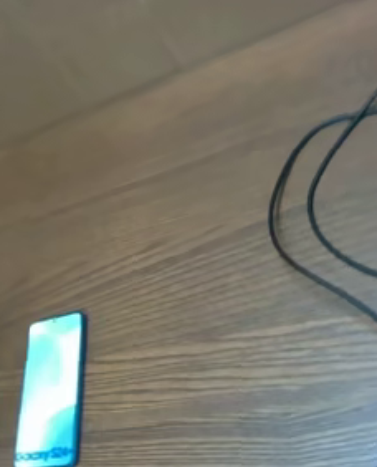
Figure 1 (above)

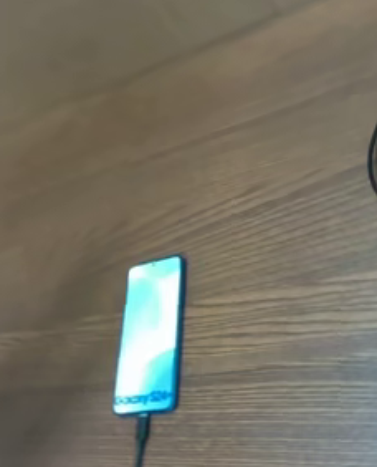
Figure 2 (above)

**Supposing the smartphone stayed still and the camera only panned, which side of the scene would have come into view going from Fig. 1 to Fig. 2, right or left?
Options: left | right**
left

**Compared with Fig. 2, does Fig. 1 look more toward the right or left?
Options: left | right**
right

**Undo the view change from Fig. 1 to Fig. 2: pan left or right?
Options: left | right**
right

